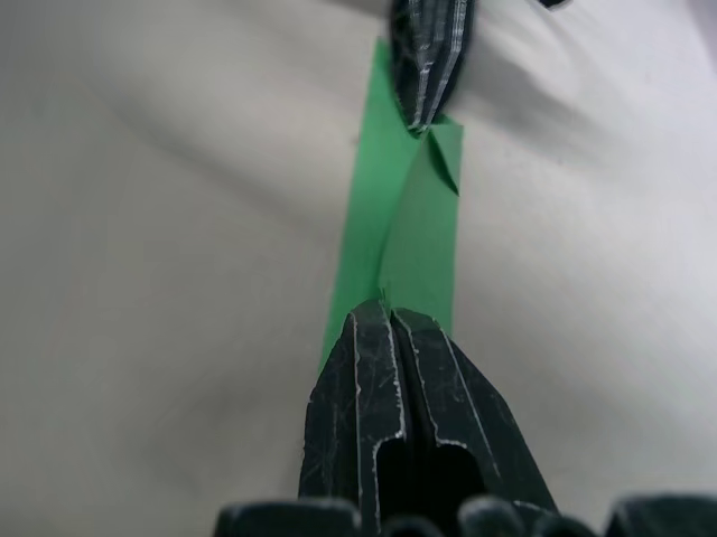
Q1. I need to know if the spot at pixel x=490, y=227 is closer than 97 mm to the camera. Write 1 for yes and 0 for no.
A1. 0

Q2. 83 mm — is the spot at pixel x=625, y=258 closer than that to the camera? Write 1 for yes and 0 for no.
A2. 0

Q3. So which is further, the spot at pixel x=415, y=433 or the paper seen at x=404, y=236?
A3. The paper seen at x=404, y=236

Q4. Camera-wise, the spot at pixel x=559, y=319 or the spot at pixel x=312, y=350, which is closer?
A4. The spot at pixel x=312, y=350

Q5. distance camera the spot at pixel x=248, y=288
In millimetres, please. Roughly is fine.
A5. 100 mm

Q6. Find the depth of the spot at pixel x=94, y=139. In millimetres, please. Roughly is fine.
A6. 101 mm

